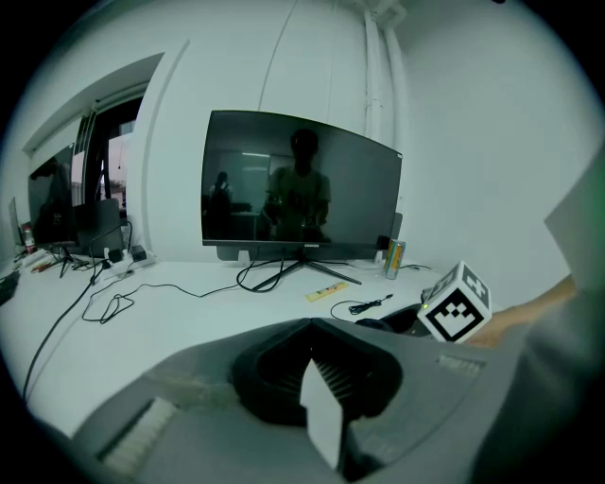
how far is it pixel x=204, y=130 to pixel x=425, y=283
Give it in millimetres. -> It's about 1046 millimetres.
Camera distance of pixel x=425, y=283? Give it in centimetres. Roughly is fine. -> Close to 46 centimetres.
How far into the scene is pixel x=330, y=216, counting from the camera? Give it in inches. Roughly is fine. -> The depth is 16 inches.
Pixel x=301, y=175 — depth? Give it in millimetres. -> 353 millimetres.
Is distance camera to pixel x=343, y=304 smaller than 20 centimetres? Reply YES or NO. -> NO
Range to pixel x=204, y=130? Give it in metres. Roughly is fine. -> Somewhere near 0.39 metres.
